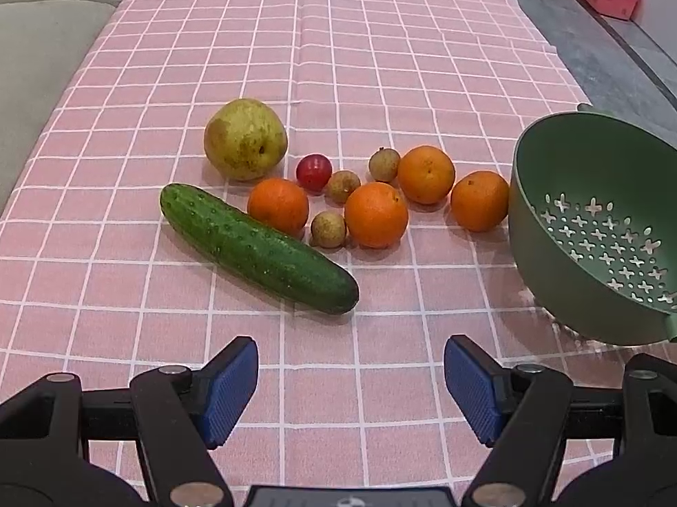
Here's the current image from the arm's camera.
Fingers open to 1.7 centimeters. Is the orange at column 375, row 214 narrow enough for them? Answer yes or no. no
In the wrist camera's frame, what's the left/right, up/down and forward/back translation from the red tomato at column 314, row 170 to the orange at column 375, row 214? right by 4.5 centimeters, down by 3.4 centimeters and back by 4.8 centimeters
